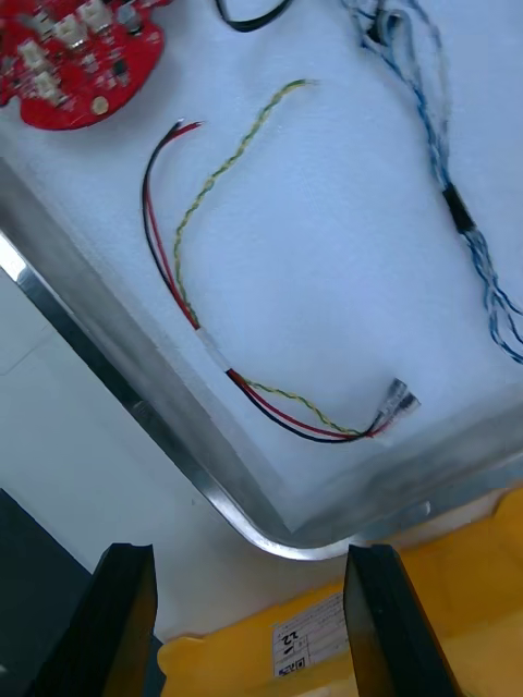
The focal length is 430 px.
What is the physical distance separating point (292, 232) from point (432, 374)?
8.9 cm

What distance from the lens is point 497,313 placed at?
0.180 meters

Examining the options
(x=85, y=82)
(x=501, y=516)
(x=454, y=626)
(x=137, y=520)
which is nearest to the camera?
(x=85, y=82)

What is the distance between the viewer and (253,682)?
22.8 centimetres

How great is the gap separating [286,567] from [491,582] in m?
0.116

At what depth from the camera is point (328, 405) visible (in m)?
0.206

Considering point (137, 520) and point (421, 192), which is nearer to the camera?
point (421, 192)

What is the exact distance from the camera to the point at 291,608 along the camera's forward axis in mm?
262

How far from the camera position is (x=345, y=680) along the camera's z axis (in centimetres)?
19.1

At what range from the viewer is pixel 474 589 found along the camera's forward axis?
19.1 cm

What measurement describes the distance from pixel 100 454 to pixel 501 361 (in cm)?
21.2

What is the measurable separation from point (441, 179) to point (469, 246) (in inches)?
1.15

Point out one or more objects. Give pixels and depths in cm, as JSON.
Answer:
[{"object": "board", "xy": [75, 56], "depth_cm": 15.3}]

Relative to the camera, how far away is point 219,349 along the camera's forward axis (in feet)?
0.667

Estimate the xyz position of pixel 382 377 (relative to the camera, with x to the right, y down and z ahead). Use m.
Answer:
(0.060, 0.013, 0.198)

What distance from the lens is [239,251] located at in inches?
7.32

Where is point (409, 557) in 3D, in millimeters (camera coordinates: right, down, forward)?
(87, 116, 236)

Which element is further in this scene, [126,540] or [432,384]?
[126,540]
